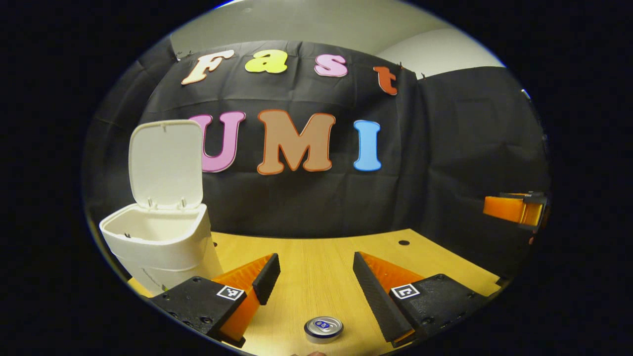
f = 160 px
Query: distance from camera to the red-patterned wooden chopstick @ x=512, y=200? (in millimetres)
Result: This photo doesn't show any red-patterned wooden chopstick.
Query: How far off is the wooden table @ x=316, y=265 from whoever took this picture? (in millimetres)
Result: The estimated depth of the wooden table @ x=316, y=265 from the camera is 423mm.
